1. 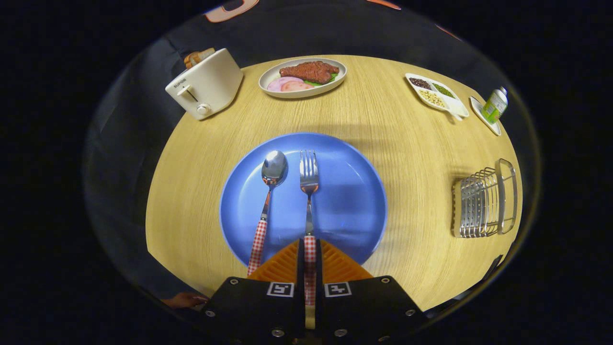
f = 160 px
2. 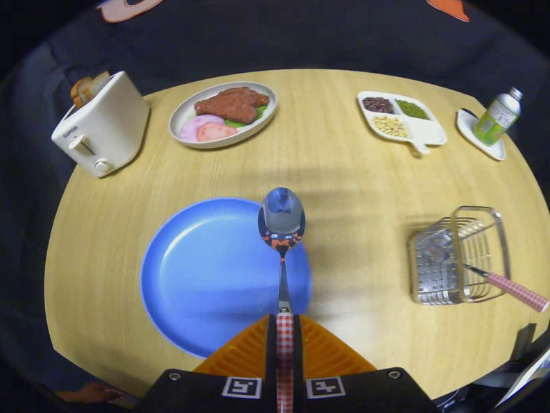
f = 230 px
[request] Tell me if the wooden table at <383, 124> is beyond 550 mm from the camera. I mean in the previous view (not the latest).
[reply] no
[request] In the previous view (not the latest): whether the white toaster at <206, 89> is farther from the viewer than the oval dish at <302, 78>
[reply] no
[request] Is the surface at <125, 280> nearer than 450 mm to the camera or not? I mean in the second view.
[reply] yes
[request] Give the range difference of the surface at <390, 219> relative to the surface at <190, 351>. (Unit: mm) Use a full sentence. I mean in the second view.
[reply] Subtracting the depth of the surface at <190, 351> from that of the surface at <390, 219> gives 70 mm.
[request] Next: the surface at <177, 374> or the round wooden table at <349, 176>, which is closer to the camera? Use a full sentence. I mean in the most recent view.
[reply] Of the surface at <177, 374> and the round wooden table at <349, 176>, the one in front from the camera's view is the surface at <177, 374>.
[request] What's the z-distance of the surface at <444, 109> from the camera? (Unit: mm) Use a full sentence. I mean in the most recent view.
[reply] The camera is separated from the surface at <444, 109> by 367 mm.
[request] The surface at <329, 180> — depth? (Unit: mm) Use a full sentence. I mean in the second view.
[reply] From the look of it, the surface at <329, 180> is 307 mm from the camera.
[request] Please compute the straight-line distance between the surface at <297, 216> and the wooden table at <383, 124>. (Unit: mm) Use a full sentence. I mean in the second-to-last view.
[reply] The distance of the surface at <297, 216> from the wooden table at <383, 124> is about 211 mm.
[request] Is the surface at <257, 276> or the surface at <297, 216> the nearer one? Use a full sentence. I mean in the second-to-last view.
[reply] Of the surface at <257, 276> and the surface at <297, 216>, the one in front from the camera's view is the surface at <257, 276>.
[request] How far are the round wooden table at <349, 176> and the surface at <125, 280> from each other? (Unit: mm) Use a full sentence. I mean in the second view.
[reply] Measured in 3D, the distance from the round wooden table at <349, 176> to the surface at <125, 280> is 374 mm.
